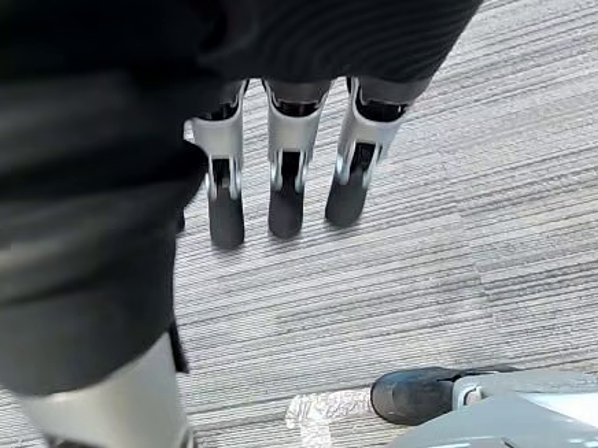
1. which one closer to camera, the point at (346, 411) or the point at (151, 441)? Use a full sentence.
Between the point at (346, 411) and the point at (151, 441), the one that comes first in depth is the point at (151, 441).
2. Please report the distance between the lens and the point at (155, 285). Use a full sentence.
The point at (155, 285) appears at a camera distance of 62 mm.
3. If I'm looking through this camera, how far away is the point at (579, 395)? Use a full sentence.
In this image, the depth of the point at (579, 395) is roughly 250 mm.
4. Which is closest to the camera between the point at (431, 178) and the point at (3, 173)? Use a full sentence.
Out of the point at (431, 178) and the point at (3, 173), closest to the camera is the point at (3, 173).
